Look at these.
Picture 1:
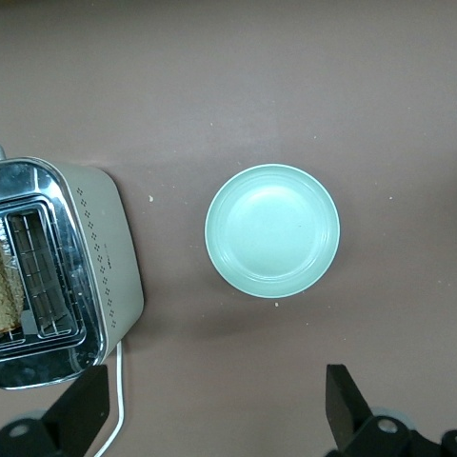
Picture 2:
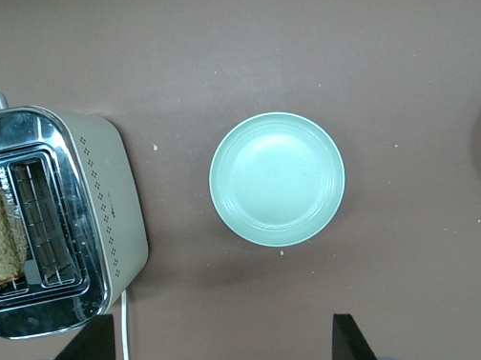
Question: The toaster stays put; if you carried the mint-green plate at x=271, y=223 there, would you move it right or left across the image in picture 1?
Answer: Left

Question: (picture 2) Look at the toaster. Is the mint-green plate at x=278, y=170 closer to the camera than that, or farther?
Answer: Farther

